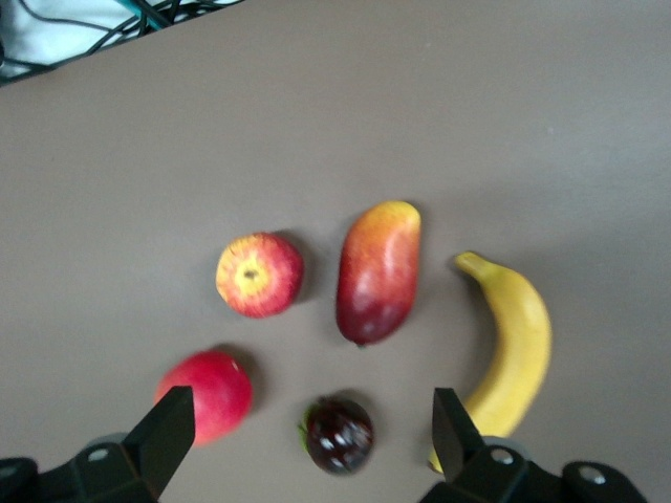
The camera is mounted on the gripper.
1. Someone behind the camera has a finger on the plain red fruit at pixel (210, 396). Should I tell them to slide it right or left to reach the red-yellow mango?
Right
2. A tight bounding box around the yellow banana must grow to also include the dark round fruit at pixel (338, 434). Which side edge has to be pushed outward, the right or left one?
Left
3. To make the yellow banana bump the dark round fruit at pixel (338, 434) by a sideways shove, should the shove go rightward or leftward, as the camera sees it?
Leftward
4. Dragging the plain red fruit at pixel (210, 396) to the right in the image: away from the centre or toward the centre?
Toward the centre
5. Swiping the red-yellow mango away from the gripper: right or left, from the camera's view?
Right
